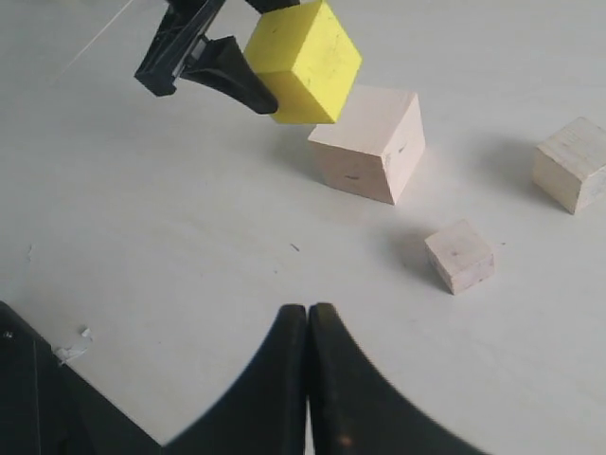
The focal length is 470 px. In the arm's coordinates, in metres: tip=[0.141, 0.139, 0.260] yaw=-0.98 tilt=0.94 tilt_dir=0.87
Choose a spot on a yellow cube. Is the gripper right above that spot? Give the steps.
Yellow cube: pixel (299, 51)
Spot straight below the gripper: (429, 439)
Gap right in the image ≈ -0.036 m
Gap up in the image ≈ 0.219 m
Image right, in the arm's axes = (cos(yaw), sin(yaw)) = (cos(-0.98), sin(-0.98)) = (0.557, -0.830)
Image up, in the arm's axes = (-sin(yaw), cos(yaw)) = (0.830, 0.557)
Move = gap right · image right + gap up · image up = -0.036 · (0.557, -0.830) + 0.219 · (0.830, 0.557) = (0.162, 0.152) m
Goal = tip + move = (0.141, 0.139) + (0.162, 0.152) = (0.303, 0.291) m
Length of the move = √(0.162² + 0.152²) = 0.222 m
Lined up (within 0.02 m)? 0.222 ≥ 0.02, so no
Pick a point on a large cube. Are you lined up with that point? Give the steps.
Large cube: pixel (366, 154)
Spot straight below the gripper: (429, 439)
Gap right in the image ≈ -0.019 m
Gap up in the image ≈ 0.226 m
Image right, in the arm's axes = (cos(yaw), sin(yaw)) = (cos(-0.98), sin(-0.98)) = (0.557, -0.830)
Image up, in the arm's axes = (-sin(yaw), cos(yaw)) = (0.830, 0.557)
Move = gap right · image right + gap up · image up = -0.019 · (0.557, -0.830) + 0.226 · (0.830, 0.557) = (0.177, 0.142) m
Goal = tip + move = (0.141, 0.139) + (0.177, 0.142) = (0.318, 0.281) m
Length of the move = √(0.177² + 0.142²) = 0.227 m
Lined up (within 0.02 m)? 0.227 ≥ 0.02, so no
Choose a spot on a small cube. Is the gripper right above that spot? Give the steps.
Small cube: pixel (569, 170)
Spot straight below the gripper: (429, 439)
Gap right in the image ≈ 0.138 m
Gap up in the image ≈ 0.189 m
Image right, in the arm's axes = (cos(yaw), sin(yaw)) = (cos(-0.98), sin(-0.98)) = (0.557, -0.830)
Image up, in the arm's axes = (-sin(yaw), cos(yaw)) = (0.830, 0.557)
Move = gap right · image right + gap up · image up = 0.138 · (0.557, -0.830) + 0.189 · (0.830, 0.557) = (0.234, -0.009) m
Goal = tip + move = (0.141, 0.139) + (0.234, -0.009) = (0.375, 0.130) m
Length of the move = √(0.234² + (-0.009)²) = 0.234 m
Lined up (within 0.02 m)? 0.234 ≥ 0.02, so no
